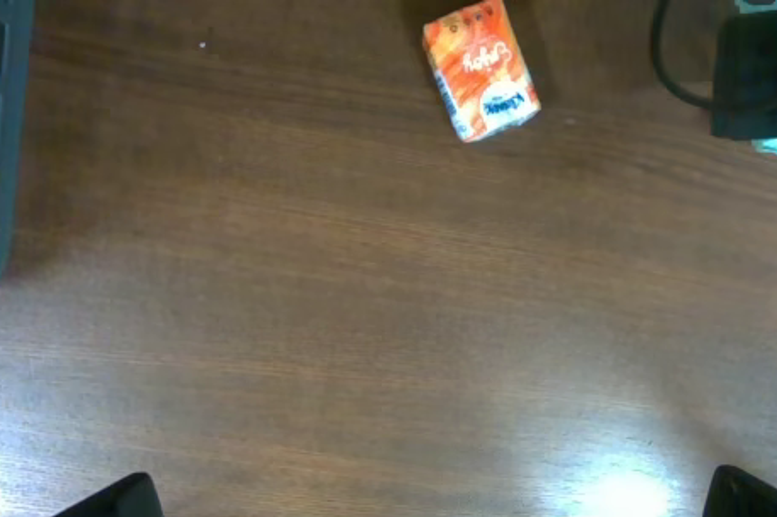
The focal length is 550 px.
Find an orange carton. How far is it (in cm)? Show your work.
Location: (472, 48)
Opposite edges: (438, 86), (521, 56)
Size in the image = sqrt((521 - 438)^2 + (86 - 56)^2) = 88 px
True size ≈ 5.5 cm
Depth = focal length * true size / size in the image = 550 * 5.5 / 88 = 34.4 cm
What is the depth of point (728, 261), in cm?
41.7
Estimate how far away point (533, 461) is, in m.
0.413
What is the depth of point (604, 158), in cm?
39.1
